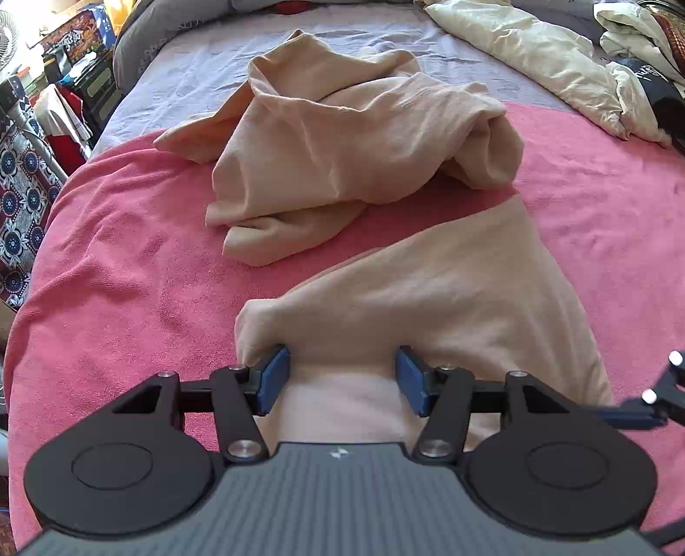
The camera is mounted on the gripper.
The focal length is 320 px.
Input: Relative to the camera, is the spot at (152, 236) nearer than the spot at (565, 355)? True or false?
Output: false
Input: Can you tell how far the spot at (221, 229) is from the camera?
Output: 22.4 cm
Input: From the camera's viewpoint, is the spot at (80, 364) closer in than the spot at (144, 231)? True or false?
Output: true
